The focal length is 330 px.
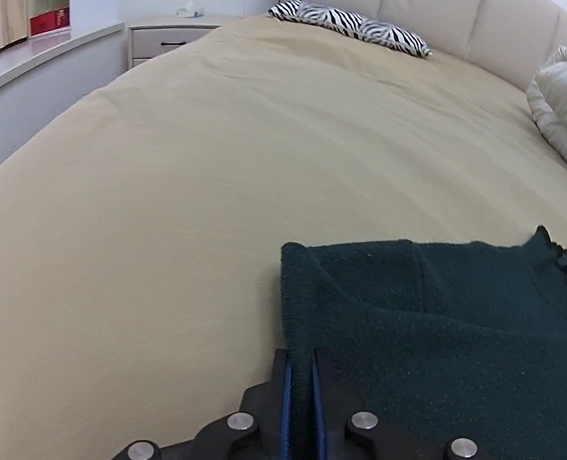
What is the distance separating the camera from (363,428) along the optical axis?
2.66 inches

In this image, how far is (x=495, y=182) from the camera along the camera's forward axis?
303 millimetres

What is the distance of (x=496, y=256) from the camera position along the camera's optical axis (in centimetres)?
19.7

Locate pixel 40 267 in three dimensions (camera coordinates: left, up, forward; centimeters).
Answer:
(13.8, -1.6, 14.6)

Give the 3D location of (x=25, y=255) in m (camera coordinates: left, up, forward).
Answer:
(0.155, -0.009, 0.150)

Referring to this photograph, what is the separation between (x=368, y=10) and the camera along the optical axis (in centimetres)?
118.9

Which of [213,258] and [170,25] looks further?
[170,25]

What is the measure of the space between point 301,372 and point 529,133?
82.3 centimetres

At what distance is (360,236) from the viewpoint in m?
0.196

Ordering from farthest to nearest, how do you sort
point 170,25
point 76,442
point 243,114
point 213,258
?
1. point 170,25
2. point 243,114
3. point 213,258
4. point 76,442

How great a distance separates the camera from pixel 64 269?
148 mm

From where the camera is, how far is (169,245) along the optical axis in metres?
0.170

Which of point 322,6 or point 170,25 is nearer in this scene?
point 322,6

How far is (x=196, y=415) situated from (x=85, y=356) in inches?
2.25

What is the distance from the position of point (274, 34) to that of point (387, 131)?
1.654ft

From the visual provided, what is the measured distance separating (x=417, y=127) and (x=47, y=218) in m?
0.389

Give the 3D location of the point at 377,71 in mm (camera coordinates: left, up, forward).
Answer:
(-175, 310, 556)

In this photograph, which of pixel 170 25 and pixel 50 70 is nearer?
pixel 50 70

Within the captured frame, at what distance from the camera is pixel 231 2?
4.522ft

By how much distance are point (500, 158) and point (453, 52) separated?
47.79 inches

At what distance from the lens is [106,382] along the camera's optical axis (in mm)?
110

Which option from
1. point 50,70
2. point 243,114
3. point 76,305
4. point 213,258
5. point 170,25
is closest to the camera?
point 76,305
